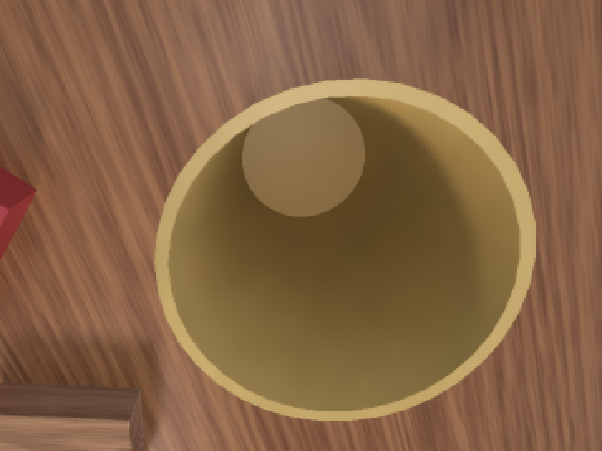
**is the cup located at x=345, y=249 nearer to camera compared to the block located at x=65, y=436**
yes

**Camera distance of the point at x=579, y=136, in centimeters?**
22 centimeters.

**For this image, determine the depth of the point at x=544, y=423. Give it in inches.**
Approximately 11 inches.

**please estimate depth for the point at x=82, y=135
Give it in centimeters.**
21 centimeters or so.

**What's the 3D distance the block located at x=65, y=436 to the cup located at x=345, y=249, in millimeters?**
Just about 162 millimeters.

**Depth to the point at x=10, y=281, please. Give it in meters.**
Around 0.23 meters.

